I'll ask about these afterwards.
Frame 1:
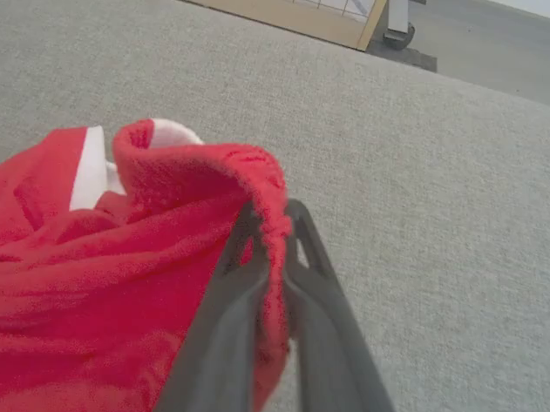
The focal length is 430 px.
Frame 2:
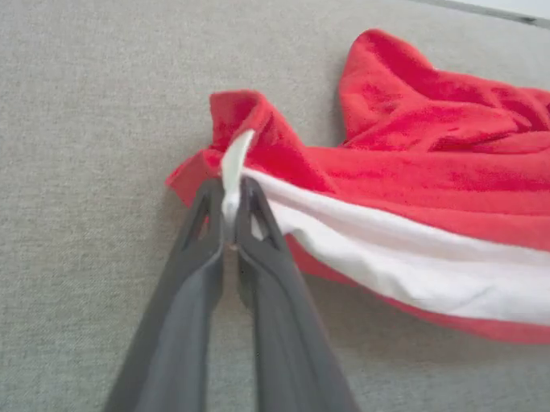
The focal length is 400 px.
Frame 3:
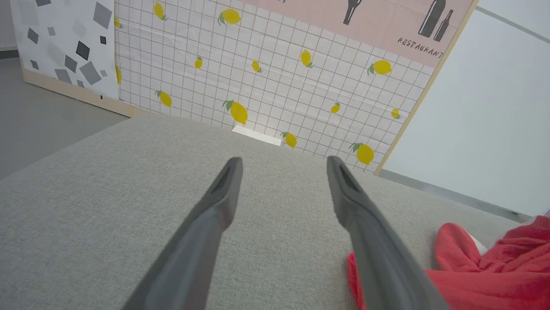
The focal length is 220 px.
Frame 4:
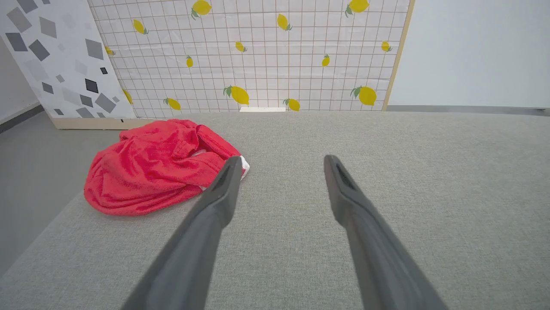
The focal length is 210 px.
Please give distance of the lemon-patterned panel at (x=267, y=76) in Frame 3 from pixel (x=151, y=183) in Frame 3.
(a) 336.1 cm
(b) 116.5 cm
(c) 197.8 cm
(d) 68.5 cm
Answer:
(d) 68.5 cm
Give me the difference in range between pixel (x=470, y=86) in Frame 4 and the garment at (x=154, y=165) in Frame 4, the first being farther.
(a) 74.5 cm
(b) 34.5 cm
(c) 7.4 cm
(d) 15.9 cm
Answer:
(a) 74.5 cm
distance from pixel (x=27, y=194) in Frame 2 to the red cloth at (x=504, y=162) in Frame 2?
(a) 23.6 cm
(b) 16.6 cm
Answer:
(a) 23.6 cm
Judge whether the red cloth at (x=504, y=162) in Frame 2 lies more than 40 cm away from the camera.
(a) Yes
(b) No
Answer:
(b) No
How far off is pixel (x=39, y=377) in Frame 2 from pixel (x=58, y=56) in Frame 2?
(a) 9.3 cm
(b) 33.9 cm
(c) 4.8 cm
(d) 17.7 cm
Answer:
(d) 17.7 cm
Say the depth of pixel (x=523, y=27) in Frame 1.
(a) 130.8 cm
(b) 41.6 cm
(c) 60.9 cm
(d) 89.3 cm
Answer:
(d) 89.3 cm
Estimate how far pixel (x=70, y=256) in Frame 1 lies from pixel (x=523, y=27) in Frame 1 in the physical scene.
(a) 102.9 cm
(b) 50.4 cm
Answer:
(a) 102.9 cm
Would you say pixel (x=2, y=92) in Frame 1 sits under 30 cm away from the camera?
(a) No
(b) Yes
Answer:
(b) Yes
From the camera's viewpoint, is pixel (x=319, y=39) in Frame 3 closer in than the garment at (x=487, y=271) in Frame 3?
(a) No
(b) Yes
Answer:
(a) No
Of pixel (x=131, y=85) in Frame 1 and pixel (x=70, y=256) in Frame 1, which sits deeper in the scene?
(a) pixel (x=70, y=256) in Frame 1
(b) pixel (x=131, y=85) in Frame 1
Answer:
(b) pixel (x=131, y=85) in Frame 1
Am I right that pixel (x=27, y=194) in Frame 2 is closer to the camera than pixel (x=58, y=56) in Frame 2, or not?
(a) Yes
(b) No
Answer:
(a) Yes
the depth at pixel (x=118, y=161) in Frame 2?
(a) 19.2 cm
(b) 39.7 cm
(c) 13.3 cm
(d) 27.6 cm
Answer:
(a) 19.2 cm
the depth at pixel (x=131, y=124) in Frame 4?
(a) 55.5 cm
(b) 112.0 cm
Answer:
(b) 112.0 cm
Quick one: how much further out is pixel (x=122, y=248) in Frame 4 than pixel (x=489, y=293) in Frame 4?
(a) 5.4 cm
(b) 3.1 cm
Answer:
(a) 5.4 cm
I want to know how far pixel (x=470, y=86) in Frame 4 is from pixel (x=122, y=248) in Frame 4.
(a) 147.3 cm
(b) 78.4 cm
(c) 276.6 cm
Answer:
(a) 147.3 cm
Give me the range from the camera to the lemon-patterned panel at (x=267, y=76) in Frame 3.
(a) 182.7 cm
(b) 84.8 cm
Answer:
(b) 84.8 cm
